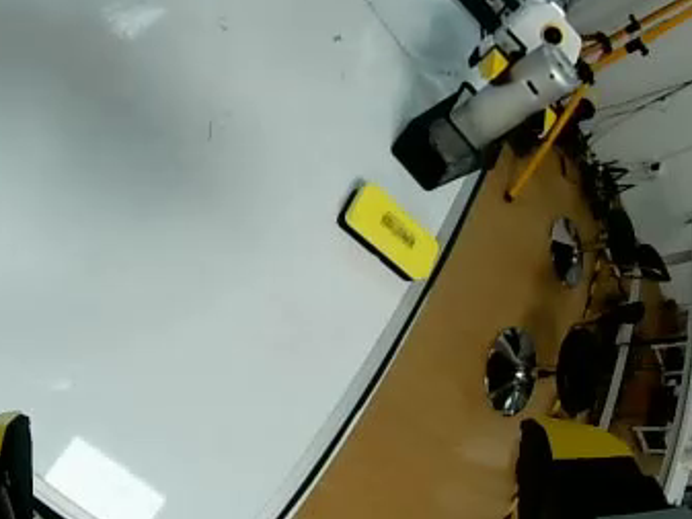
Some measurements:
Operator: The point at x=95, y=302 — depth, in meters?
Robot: approx. 0.298 meters
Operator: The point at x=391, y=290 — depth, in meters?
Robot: approx. 0.452 meters
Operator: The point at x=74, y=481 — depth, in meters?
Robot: approx. 0.261 meters
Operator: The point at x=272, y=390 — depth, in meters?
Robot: approx. 0.365 meters
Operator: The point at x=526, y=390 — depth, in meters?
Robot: approx. 1.736 meters
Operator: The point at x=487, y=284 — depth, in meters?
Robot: approx. 1.723 meters
